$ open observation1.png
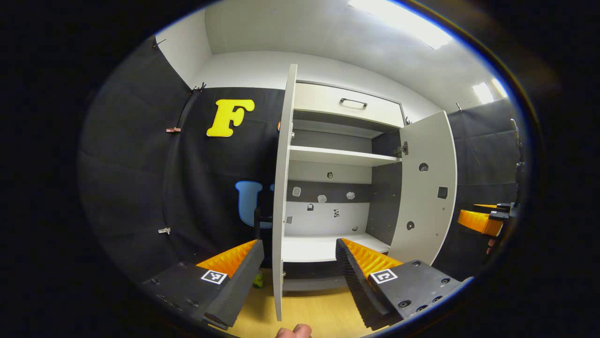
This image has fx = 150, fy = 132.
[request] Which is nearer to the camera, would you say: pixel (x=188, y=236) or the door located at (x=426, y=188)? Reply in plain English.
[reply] The door located at (x=426, y=188) is closest.
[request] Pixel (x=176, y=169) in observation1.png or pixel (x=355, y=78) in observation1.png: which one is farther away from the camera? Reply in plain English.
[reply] Looks like pixel (x=355, y=78) in observation1.png.
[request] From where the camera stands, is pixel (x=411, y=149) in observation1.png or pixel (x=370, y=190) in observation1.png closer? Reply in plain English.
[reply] Pixel (x=411, y=149) in observation1.png, it seems.
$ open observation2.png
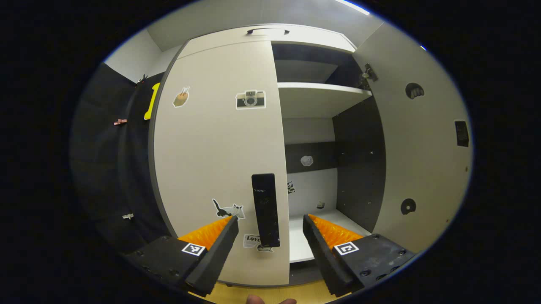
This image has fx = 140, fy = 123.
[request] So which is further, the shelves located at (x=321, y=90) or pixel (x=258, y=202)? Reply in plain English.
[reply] The shelves located at (x=321, y=90), I'd say.
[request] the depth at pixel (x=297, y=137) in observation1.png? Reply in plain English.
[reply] Its depth is about 24.8 cm.
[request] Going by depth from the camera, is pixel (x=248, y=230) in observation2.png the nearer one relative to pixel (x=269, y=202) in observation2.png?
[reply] No.
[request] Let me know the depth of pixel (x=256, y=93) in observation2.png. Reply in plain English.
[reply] About 20.6 cm.
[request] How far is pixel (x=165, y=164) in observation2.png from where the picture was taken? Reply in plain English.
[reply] It's 20.1 cm away.
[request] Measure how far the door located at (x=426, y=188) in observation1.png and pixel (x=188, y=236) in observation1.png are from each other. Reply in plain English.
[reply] Looks like 41.5 cm.
